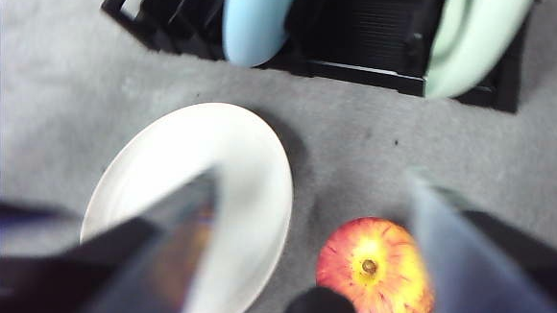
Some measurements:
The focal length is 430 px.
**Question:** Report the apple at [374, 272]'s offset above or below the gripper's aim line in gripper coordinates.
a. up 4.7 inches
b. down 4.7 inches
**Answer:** b.

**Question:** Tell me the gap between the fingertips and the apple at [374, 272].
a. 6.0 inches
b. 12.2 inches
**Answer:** a.

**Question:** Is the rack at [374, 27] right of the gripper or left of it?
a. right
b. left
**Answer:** a.

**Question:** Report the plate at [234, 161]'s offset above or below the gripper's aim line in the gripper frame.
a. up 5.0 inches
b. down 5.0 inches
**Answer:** b.

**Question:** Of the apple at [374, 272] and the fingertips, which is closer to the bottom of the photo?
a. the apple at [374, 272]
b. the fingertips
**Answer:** a.

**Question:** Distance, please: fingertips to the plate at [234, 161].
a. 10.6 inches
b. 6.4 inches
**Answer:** a.

